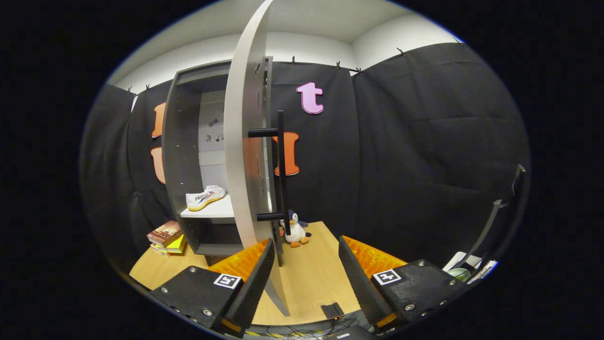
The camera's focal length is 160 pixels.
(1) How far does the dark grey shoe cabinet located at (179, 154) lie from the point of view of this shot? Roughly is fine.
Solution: 0.44 m
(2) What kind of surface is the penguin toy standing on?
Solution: A light wooden tabletop
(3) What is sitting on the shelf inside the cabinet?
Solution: A white shoe
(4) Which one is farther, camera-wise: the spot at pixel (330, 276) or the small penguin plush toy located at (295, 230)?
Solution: The small penguin plush toy located at (295, 230)
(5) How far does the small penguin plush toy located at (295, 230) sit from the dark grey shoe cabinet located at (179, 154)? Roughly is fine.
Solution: 0.65 m
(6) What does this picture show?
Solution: A fisheye view past a gripper's two orange-tipped fingers shows an open grey cabinet with a shoe inside, a penguin toy and some books on a wooden table, with black curtains behind.
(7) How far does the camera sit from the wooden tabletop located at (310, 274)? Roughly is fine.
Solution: 0.47 m
